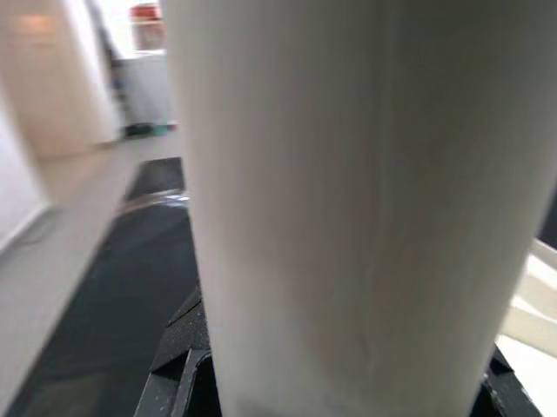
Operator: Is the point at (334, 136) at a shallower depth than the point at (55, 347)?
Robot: yes
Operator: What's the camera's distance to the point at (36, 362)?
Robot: 30.9 cm
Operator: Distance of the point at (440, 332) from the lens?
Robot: 5.5 cm
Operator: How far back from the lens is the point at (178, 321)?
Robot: 7.4 cm
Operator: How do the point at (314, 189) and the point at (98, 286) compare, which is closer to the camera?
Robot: the point at (314, 189)
